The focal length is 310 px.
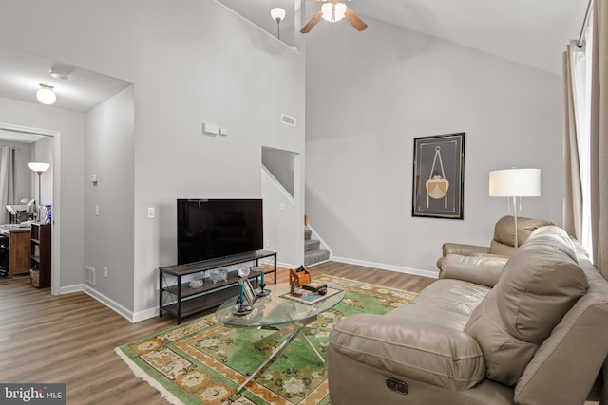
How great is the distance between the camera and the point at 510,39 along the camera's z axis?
3527 millimetres

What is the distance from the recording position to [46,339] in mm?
2721

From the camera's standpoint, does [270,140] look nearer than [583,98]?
No

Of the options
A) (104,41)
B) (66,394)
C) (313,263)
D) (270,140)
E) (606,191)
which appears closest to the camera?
(606,191)

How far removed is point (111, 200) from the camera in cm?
348

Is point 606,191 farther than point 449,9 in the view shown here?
No

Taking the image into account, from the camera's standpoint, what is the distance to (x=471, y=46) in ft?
14.4

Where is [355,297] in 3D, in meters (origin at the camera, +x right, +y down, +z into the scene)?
(0.65, 1.19, 3.88)

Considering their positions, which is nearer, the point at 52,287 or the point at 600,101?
the point at 600,101

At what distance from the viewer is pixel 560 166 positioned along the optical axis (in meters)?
3.85

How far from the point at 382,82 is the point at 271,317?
183 inches

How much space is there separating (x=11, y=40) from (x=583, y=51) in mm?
4650

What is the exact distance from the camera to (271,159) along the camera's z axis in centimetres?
672

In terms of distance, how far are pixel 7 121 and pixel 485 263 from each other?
5.16 metres

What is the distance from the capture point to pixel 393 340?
4.19 feet

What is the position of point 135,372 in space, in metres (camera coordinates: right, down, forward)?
(-1.21, 1.22, 2.22)

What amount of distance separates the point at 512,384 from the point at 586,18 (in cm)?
281

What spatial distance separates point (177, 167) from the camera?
3459 mm

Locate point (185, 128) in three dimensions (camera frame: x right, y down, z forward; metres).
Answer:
(-1.35, -0.84, 3.53)

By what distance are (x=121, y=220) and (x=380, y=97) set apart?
4.41 m

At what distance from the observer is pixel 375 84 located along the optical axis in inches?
216

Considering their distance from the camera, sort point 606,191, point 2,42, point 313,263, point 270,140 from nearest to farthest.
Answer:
point 606,191 → point 2,42 → point 270,140 → point 313,263

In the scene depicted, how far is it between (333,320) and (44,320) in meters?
2.92
